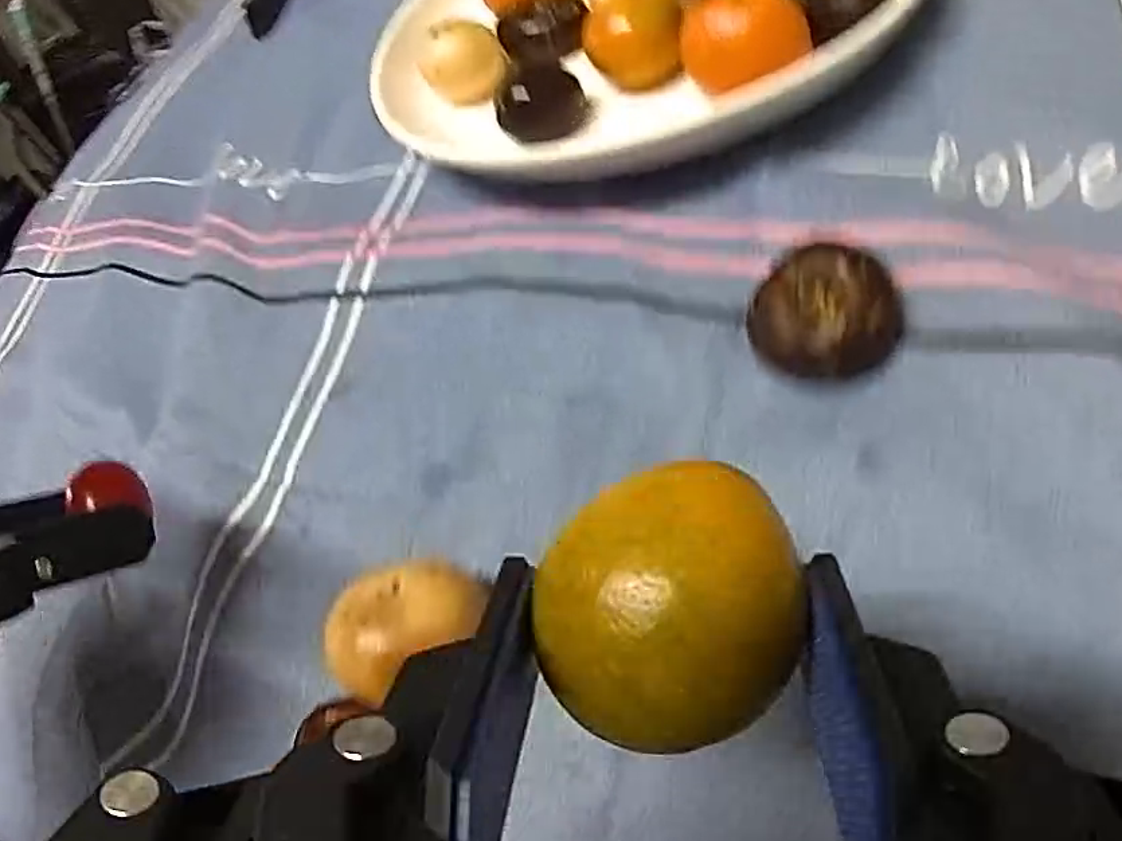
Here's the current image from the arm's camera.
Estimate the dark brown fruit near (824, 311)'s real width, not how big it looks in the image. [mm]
Best guess: 44 mm.

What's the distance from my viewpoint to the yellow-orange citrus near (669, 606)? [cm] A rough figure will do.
It's roughly 10 cm from the lens.

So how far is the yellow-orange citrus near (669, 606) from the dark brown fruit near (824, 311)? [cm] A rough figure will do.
Approximately 13 cm.

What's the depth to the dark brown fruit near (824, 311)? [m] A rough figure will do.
0.22 m.

